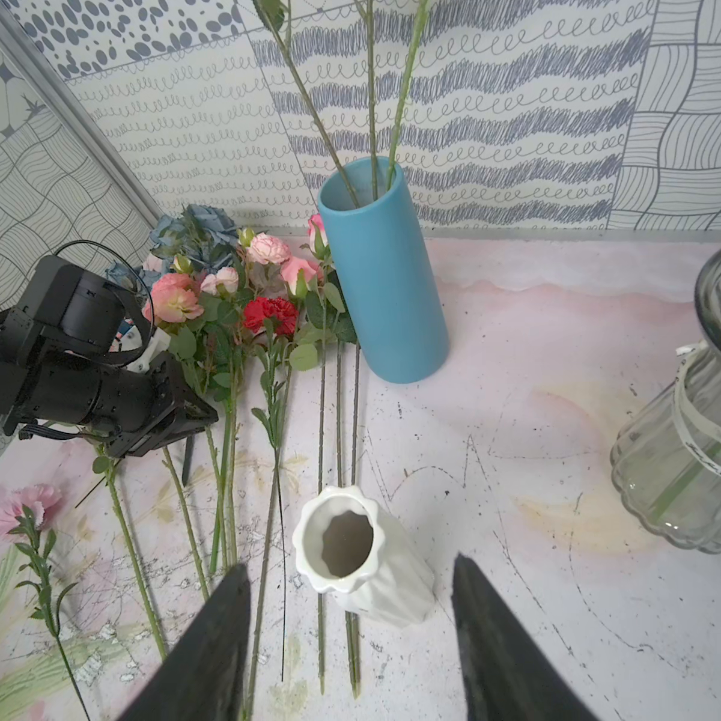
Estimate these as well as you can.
Would an on-camera flash light the red carnation at (x=265, y=309) more strongly than the white vase at (x=377, y=566)?

No.

Moving your eyes downward from the top of the picture, which do you hit first: the red carnation at (x=265, y=309) or the white vase at (x=377, y=566)?

The red carnation.

Which statement about distance from the camera is true: the white vase at (x=377, y=566) is nearer or the red carnation at (x=265, y=309) is nearer?

The white vase is nearer.

Suppose the photo is turned upside down. Does the white vase at (x=377, y=566) end up nearer the top than the blue vase at (x=373, y=234)?

Yes.

If this photo were mirrored horizontally, would the white vase at (x=377, y=566) appear to the left or right of the red carnation at (x=265, y=309)?

Left.

